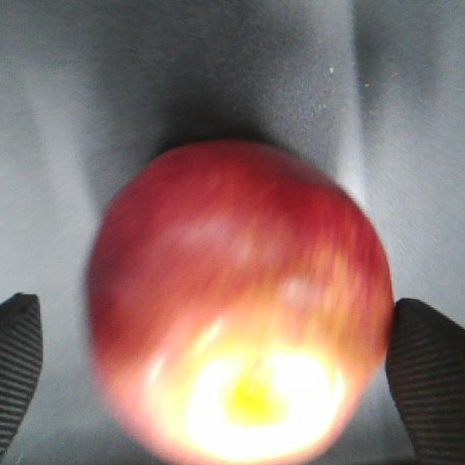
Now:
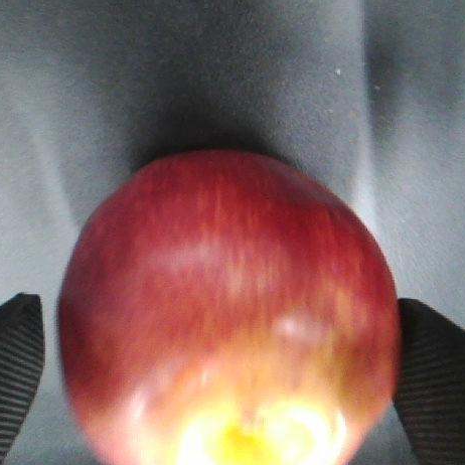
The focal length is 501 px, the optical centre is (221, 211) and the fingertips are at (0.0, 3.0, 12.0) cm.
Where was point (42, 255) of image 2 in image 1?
[57, 240]
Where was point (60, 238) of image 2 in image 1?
[75, 224]
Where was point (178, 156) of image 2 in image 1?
[189, 146]
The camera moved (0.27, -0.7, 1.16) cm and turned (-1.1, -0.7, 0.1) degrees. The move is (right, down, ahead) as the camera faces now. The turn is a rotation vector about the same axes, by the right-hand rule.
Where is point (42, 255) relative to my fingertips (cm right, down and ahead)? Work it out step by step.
Same point in image 1: (57, 240)
Lens distortion: small
Without the rotation = (57, 240) rotated by (1.1, 0.7, -0.1) degrees = (64, 231)
Shift in y = 231 - 255 = -24 px
Pixels from centre = 231 - 211 = 20 px
Depth = (focal length * move down - pixels from centre * move ahead) / shift = (501 * (-0.7) - 20 * 1.16) / (-24) = (-350.7 - 23.2) / (-24) = -373.9 / (-24) = 15.6 cm
Right of the camera = (x - centre x) * depth / focal length = (42 - 221) * 15.6 / 501 = -5.6 cm
Down from the camera = (y - centre y) * depth / focal length = (255 - 211) * 15.6 / 501 = 1.4 cm
From the fingertips = (right, down, depth) - fingertips = (-5.6, 1.4, 15.6) - (0.0, 3.0, 12.0) = (-5.6, -1.6, 3.6) cm
Between the fingers? no
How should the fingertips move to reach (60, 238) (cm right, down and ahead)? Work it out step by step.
Same point in image 1: (75, 224)
Lens distortion: small
Without the rotation = (75, 224) rotated by (1.1, 0.7, -0.1) degrees = (82, 215)
Shift in y = 215 - 238 = -23 px
Pixels from centre = 215 - 211 = 4 px
Depth = (focal length * move down - pixels from centre * move ahead) / shift = (501 * (-0.7) - 4 * 1.16) / (-23) = (-350.7 - 4.64) / (-23) = -355.34 / (-23) = 15.4 cm
Right of the camera = (x - centre x) * depth / focal length = (60 - 221) * 15.4 / 501 = -4.9 cm
Down from the camera = (y - centre y) * depth / focal length = (238 - 211) * 15.4 / 501 = 0.8 cm
From the fingertips = (right, down, depth) - fingertips = (-4.9, 0.8, 15.4) - (0.0, 3.0, 12.0) = (-4.9, -2.2, 3.4) cm
Between the fingers? no
